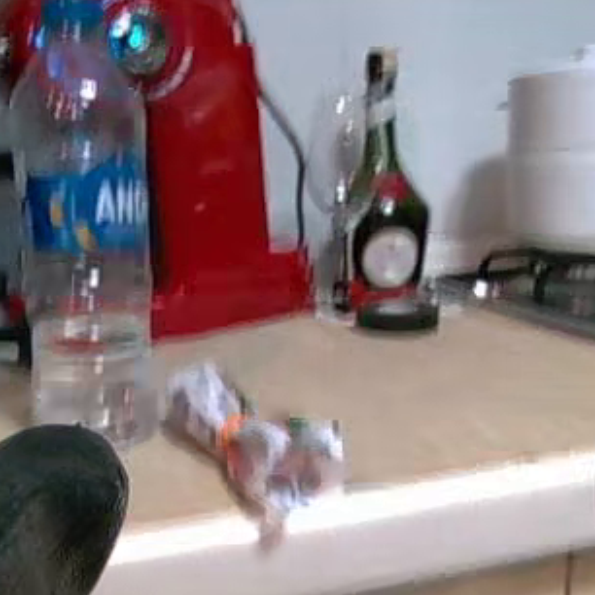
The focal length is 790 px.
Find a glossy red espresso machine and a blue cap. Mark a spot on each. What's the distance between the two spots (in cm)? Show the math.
Glossy red espresso machine: at (179, 39), depth ≈ 58.7 cm
Blue cap: at (67, 10), depth ≈ 54.5 cm
Gap across the image ≈ 7.3 cm
Depth gap = 58.7 - 54.5 = 4.2 cm
Distance = √(gap across the image² + depth gap²) = √(7.3² + 4.2²) = 8.4 cm
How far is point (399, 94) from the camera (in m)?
0.846
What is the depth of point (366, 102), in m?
0.763
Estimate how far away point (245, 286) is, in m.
0.650
